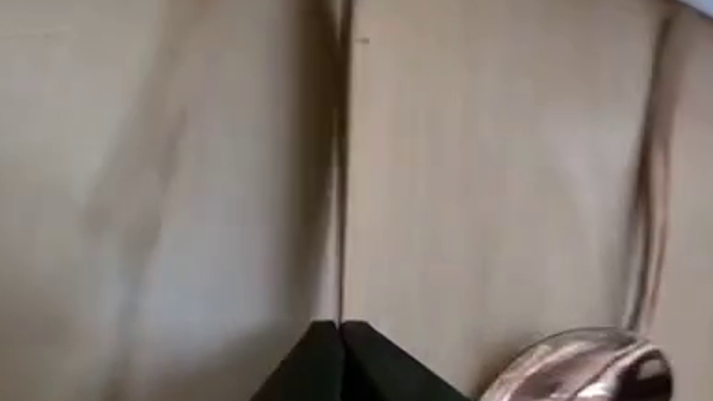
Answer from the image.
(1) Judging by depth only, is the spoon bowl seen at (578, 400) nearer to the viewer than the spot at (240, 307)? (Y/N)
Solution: N
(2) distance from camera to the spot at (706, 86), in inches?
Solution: around 8.4 in
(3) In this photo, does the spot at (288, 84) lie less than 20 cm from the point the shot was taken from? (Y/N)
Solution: Y
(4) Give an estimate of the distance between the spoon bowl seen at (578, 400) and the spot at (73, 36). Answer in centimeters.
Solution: around 12.4 cm
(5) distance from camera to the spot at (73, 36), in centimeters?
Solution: around 10.3 cm
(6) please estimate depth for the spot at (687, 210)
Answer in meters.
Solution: around 0.193 m
